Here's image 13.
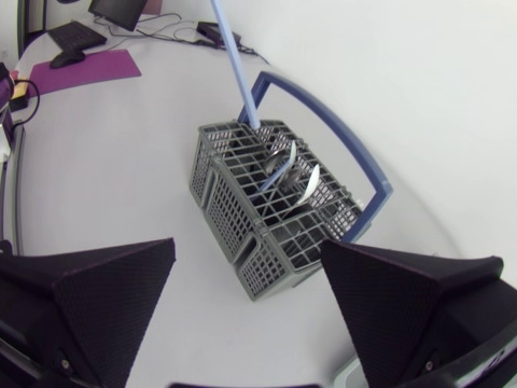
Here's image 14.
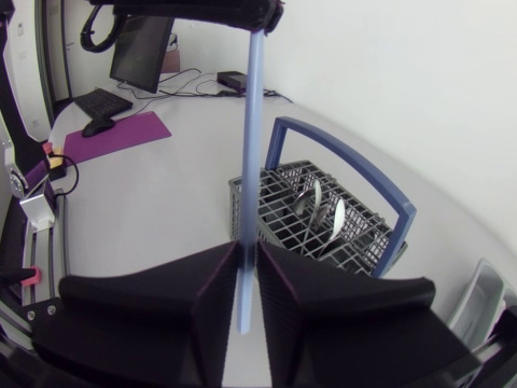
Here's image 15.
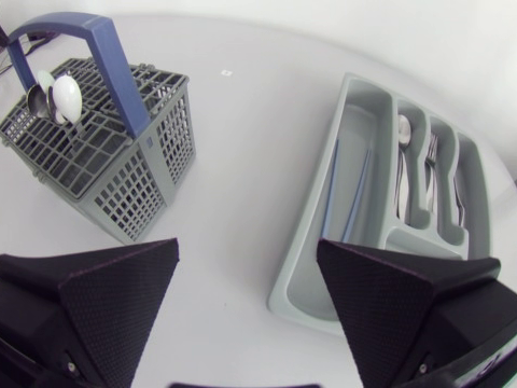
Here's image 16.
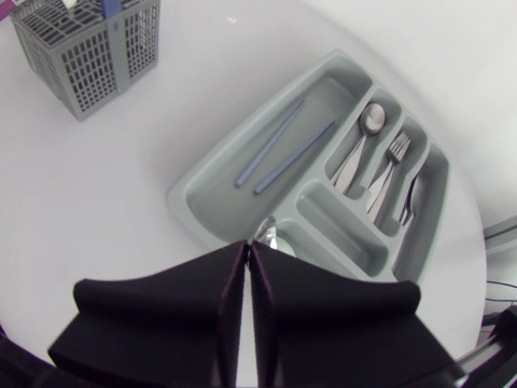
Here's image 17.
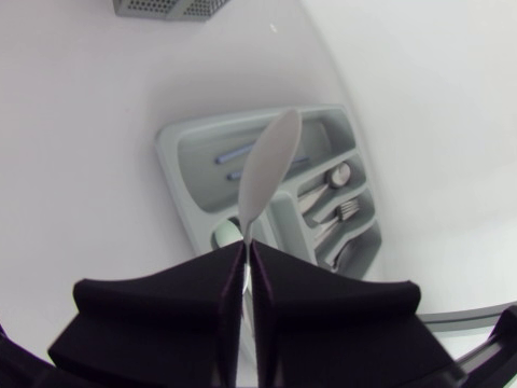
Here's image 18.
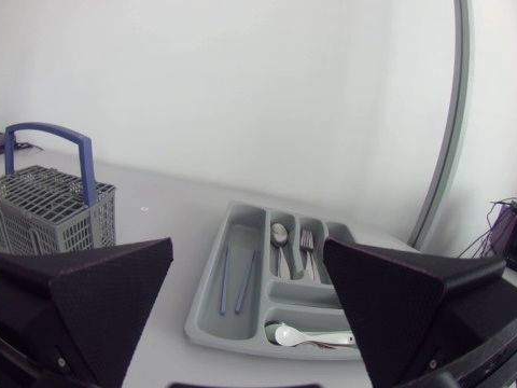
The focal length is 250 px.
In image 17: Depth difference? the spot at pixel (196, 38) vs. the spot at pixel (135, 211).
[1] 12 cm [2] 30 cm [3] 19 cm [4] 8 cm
4
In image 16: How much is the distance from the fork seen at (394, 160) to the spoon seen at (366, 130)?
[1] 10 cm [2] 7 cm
2
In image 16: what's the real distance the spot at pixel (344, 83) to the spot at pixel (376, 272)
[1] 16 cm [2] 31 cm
2
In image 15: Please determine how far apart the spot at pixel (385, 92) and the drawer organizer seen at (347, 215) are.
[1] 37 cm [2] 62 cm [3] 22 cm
3
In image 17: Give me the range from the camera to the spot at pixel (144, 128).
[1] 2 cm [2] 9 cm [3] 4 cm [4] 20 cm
4
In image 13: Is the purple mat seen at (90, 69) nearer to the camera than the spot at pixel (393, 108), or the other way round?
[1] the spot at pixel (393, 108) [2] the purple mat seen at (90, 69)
2
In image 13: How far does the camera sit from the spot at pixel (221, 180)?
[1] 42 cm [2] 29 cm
2
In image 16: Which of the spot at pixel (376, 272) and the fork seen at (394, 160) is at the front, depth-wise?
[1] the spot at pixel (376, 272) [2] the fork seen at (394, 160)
1
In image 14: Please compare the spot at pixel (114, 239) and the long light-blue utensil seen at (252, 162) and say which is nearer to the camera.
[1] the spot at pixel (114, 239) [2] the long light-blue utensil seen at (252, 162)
2
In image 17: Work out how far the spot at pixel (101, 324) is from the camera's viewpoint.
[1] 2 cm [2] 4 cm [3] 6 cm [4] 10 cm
2
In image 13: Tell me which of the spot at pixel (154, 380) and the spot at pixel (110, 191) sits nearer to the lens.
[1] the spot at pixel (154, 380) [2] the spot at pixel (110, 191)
1
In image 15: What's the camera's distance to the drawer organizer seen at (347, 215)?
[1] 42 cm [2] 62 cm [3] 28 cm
3
